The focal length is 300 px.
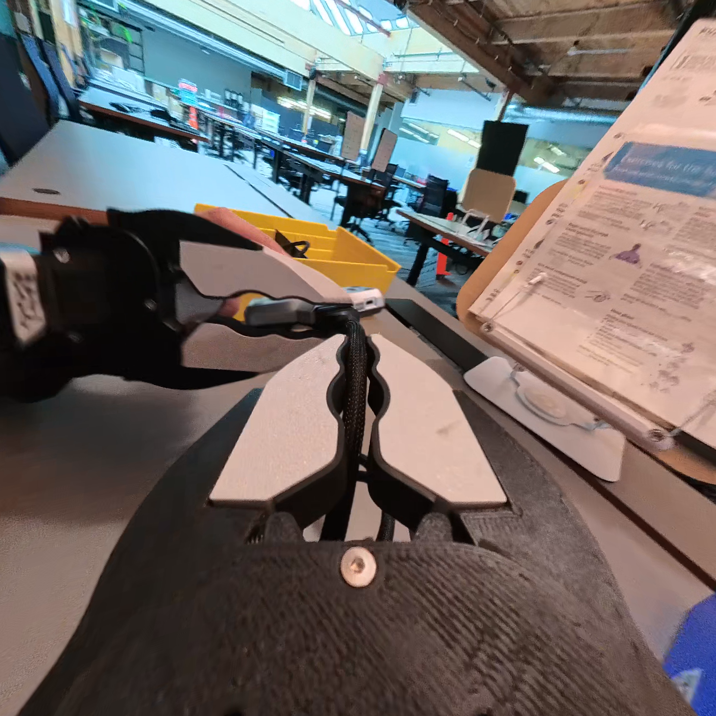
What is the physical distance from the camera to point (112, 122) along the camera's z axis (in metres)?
2.140

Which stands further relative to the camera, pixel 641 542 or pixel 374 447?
pixel 641 542

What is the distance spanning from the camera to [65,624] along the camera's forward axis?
153 mm

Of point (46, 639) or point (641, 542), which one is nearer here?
point (46, 639)

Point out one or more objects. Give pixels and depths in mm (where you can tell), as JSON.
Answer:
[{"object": "cable", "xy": [354, 387]}, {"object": "yellow bin", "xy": [348, 263], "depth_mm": 448}]

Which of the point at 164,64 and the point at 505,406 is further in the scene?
the point at 164,64

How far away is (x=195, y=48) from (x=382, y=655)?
24.082 ft

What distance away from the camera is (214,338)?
0.164 metres

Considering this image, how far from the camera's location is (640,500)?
36.1cm

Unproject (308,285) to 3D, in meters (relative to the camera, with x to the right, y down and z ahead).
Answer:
(-0.027, -0.039, 0.161)

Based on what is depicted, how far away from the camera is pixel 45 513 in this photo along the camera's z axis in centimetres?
18.8

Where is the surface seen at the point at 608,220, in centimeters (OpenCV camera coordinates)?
(29.7, -16.2, 35.5)

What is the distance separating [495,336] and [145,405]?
0.387 meters

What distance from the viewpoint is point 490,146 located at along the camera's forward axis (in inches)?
66.22

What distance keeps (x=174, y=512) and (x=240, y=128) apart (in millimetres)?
5873

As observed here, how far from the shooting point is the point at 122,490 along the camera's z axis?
0.690 ft

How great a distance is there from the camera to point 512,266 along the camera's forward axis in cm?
40.2

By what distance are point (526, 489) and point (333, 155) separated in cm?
486.5
